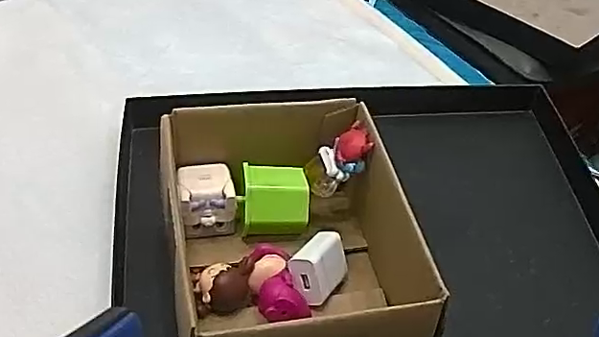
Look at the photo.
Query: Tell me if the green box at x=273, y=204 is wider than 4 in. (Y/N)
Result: N
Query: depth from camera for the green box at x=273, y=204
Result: about 21.1 in
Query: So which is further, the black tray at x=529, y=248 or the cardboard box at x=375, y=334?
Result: the black tray
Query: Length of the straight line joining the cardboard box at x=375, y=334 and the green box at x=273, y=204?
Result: about 6.1 in
